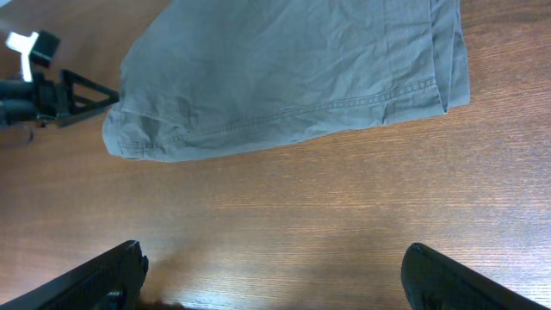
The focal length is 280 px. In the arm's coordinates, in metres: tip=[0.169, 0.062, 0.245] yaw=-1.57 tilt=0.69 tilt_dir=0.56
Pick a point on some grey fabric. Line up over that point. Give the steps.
Grey fabric: pixel (253, 76)
Spot straight below the gripper: (362, 212)
Gap right in the image ≈ -0.145 m
Gap up in the image ≈ 0.191 m
Image right, in the arm's axes = (cos(yaw), sin(yaw)) = (cos(-1.57), sin(-1.57)) = (0.001, -1.000)
Image up, in the arm's axes = (-sin(yaw), cos(yaw)) = (1.000, 0.001)
Move = gap right × image right + gap up × image up = -0.145 × (0.001, -1.000) + 0.191 × (1.000, 0.001) = (0.191, 0.145) m
Target = tip + move = (0.169, 0.062) + (0.191, 0.145) = (0.360, 0.207) m
Length of the move = √(0.191² + 0.145²) = 0.240 m
Lined up already (within 0.02 m)? 0.240 ≥ 0.02, so no
